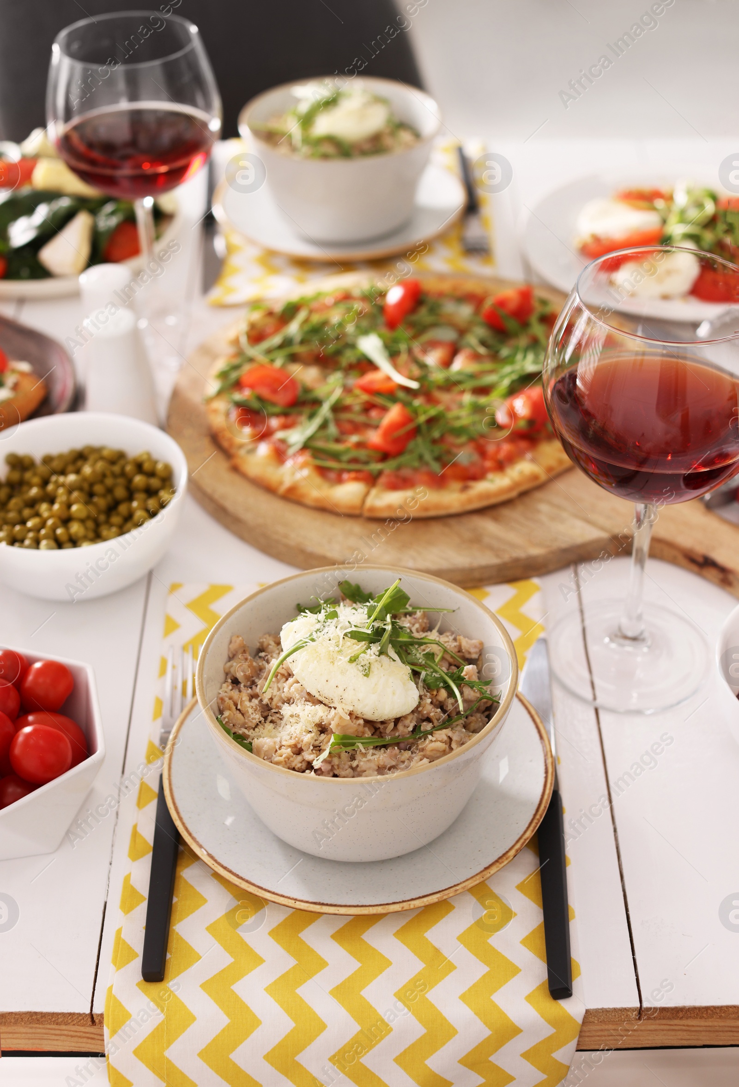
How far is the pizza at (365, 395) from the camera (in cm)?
112.8
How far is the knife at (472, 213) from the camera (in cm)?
130.1
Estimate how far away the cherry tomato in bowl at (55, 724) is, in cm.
91.1
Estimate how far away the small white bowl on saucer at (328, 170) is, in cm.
124.5
